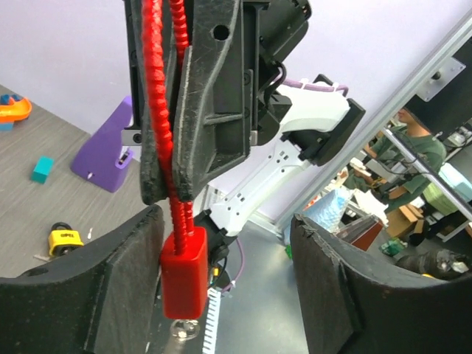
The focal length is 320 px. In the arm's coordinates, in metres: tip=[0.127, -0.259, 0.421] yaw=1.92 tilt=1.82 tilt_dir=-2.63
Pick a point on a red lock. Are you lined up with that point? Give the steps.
Red lock: at (183, 267)
Where the gripper would land, going straight down: below the image
Gap right in the image ≈ -0.013 m
Gap up in the image ≈ -0.027 m (as if seen from straight overhead; perspective puts the point's pixel above the landing spot)
Image right, in the arm's axes = (cos(yaw), sin(yaw)) = (cos(1.92), sin(1.92)) = (-0.342, 0.940)
Image up, in the arm's axes = (-sin(yaw), cos(yaw)) = (-0.940, -0.342)
Move = gap right × image right + gap up × image up = -0.013 × (-0.342, 0.940) + (-0.027) × (-0.940, -0.342) = (0.030, -0.003) m
New position = tip + move = (0.127, -0.259) + (0.030, -0.003) = (0.157, -0.262) m
Length of the move = √(0.030² + (-0.003)²) = 0.030 m
Lined up (within 0.02 m)? 0.030 ≥ 0.02, so no
